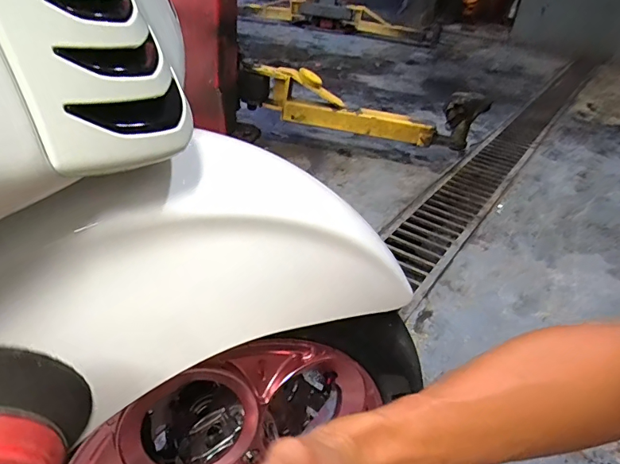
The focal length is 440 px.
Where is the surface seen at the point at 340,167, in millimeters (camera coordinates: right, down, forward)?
(110, -233, 1594)

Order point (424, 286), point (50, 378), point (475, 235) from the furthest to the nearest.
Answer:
1. point (475, 235)
2. point (424, 286)
3. point (50, 378)

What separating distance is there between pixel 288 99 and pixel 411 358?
140.1 cm

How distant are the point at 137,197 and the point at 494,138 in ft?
6.896

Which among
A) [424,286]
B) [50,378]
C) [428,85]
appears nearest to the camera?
[50,378]

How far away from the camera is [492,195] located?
159.2 centimetres

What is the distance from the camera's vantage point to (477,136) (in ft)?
6.683

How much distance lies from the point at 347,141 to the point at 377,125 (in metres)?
0.209

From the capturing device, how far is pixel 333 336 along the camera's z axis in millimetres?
419

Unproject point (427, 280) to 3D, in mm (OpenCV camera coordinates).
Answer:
(299, 125, 1130)

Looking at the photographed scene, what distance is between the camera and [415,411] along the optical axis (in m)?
0.295

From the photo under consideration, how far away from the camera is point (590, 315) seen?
113.7cm

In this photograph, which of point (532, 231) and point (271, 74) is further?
point (271, 74)

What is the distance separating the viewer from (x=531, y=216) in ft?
4.837

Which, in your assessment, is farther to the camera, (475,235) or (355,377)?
(475,235)

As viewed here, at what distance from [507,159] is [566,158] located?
0.346m

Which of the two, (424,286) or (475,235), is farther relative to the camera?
(475,235)

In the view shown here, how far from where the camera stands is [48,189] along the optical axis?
0.217 meters

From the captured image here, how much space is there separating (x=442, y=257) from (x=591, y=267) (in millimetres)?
456

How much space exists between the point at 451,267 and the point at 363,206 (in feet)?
1.291

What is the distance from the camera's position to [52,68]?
200 mm

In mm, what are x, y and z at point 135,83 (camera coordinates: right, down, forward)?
(-88, -75, 224)

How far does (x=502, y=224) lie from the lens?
4.595 ft
